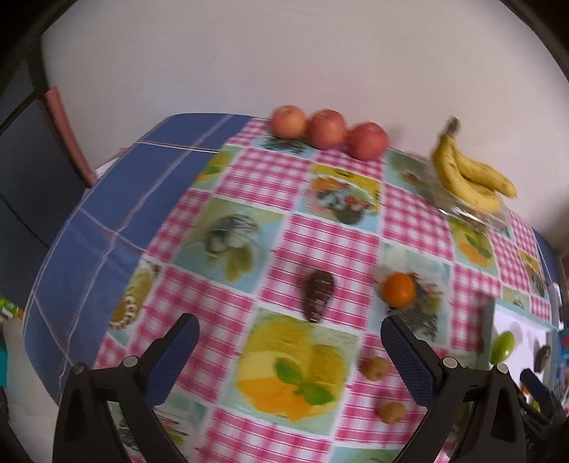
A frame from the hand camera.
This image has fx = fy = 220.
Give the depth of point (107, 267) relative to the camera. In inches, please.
roughly 9.4 inches
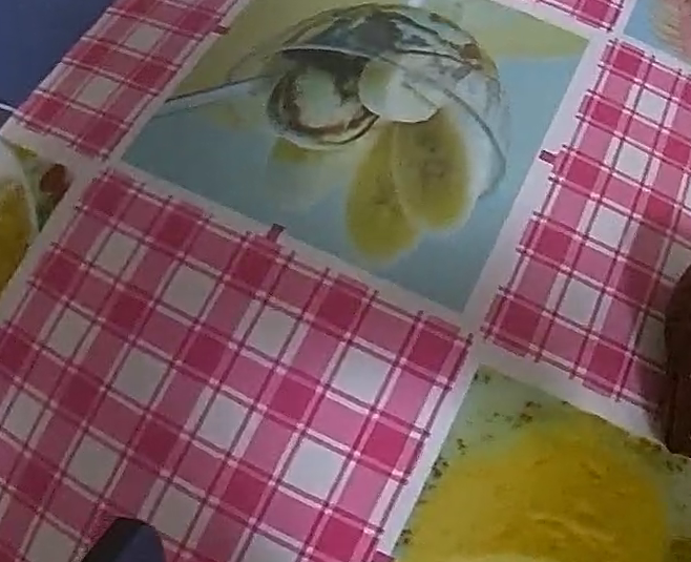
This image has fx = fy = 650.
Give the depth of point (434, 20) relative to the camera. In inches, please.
roughly 8.2 inches
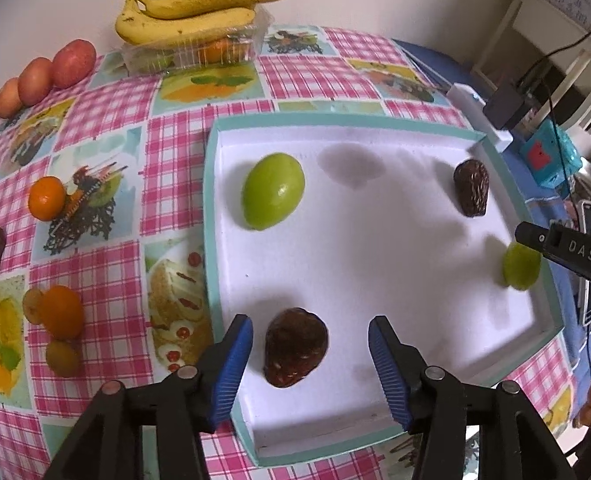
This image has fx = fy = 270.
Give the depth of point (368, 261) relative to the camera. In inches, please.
roughly 7.2 inches
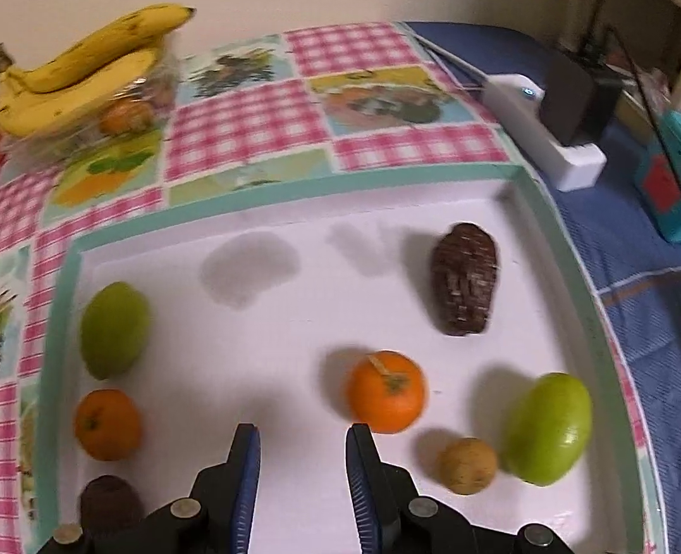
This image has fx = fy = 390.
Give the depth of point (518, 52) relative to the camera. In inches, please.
roughly 14.9 inches
